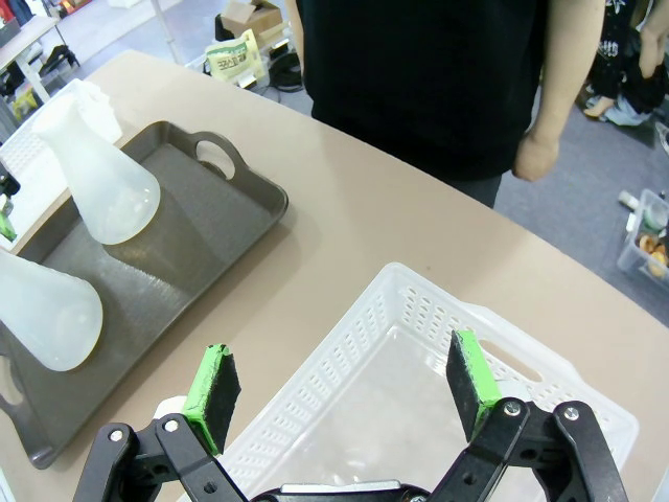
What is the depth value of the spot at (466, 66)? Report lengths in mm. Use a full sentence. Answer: The spot at (466, 66) appears at a camera distance of 365 mm.
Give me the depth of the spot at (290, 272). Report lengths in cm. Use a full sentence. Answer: From where the picture was taken, the spot at (290, 272) is about 37.0 cm away.
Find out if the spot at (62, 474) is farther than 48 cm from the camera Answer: No
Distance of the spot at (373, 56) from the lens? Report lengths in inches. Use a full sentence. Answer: From the viewpoint of this photo, the spot at (373, 56) is 15.9 in away.
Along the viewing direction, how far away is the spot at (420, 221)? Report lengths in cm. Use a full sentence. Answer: The camera sees the spot at (420, 221) at a depth of 38.3 cm.
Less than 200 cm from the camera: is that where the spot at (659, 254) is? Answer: Yes
